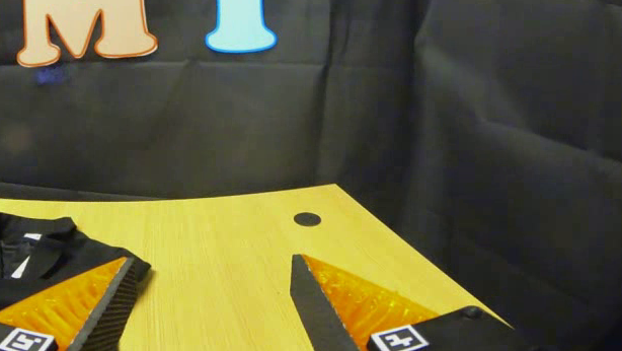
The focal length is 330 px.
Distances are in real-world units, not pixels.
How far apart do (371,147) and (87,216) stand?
2.381ft

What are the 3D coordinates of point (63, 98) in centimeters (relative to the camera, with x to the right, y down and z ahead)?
(-57.8, -20.3, 61.2)

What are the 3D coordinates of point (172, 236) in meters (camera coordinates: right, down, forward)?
(-0.220, 0.119, 0.507)

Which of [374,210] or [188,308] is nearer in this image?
[188,308]

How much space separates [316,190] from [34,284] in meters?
0.585

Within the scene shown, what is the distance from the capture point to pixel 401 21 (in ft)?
2.659

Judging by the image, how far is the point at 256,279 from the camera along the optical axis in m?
0.437

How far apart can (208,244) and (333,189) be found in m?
0.341

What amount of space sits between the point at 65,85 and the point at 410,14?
93.8 centimetres

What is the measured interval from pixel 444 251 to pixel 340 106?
1.866 feet

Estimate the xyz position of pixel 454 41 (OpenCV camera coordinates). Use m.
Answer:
(0.407, -0.370, 0.764)

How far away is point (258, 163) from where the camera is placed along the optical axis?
2.681ft

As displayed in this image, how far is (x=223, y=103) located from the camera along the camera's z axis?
2.426 ft

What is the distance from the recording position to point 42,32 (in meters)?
0.523

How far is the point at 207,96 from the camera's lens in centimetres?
72.4

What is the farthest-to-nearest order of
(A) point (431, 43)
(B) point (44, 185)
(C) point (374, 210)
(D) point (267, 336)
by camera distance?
1. (C) point (374, 210)
2. (A) point (431, 43)
3. (B) point (44, 185)
4. (D) point (267, 336)

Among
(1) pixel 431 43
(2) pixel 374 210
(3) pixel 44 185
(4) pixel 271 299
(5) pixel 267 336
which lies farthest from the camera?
(2) pixel 374 210

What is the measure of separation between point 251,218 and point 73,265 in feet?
1.059

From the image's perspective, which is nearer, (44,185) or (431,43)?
(44,185)

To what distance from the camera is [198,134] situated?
74.9 cm

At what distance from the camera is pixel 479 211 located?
2.647 ft

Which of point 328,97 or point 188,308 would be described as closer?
point 188,308

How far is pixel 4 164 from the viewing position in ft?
2.004
